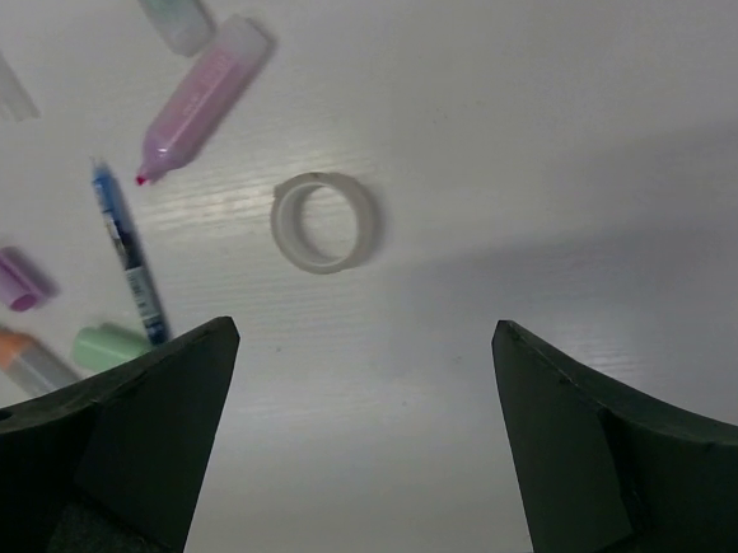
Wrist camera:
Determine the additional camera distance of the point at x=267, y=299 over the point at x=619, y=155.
approximately 0.041 metres
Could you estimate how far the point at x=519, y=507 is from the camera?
approximately 0.277 metres
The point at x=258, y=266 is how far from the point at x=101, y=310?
approximately 0.102 metres
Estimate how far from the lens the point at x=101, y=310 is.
approximately 0.296 metres
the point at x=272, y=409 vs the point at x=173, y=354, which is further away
the point at x=272, y=409
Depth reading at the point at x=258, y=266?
approximately 0.276 metres
